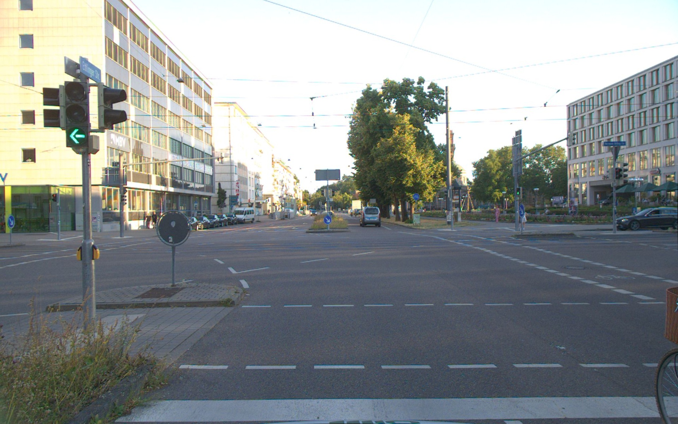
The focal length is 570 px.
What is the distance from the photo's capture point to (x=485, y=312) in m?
8.99

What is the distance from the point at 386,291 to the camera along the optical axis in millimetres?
11314

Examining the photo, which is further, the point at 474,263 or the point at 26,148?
the point at 26,148

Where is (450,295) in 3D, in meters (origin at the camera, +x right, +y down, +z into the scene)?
(2.03, 1.58, 10.91)

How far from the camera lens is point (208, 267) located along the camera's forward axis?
1643cm

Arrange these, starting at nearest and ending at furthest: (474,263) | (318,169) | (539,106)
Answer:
(474,263) < (539,106) < (318,169)

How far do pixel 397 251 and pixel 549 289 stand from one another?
9.46 m

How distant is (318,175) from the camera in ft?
151

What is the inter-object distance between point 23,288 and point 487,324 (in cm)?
1074

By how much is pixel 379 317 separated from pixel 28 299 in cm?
740

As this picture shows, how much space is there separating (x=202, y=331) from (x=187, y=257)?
12774 millimetres

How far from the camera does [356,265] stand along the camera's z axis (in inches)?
644

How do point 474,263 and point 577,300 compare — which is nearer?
point 577,300

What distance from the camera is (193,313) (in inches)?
352

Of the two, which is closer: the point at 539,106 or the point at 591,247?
the point at 591,247

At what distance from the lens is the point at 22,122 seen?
52.3m

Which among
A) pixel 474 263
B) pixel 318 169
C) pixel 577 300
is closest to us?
pixel 577 300

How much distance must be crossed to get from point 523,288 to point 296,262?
7.52 meters

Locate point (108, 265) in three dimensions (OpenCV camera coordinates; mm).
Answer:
(-7418, 1691, 17886)

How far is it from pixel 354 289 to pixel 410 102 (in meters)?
58.2

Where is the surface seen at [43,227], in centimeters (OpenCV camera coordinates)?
(-2950, 174, 5597)

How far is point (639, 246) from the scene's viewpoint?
20657 mm

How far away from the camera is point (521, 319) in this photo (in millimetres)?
8397
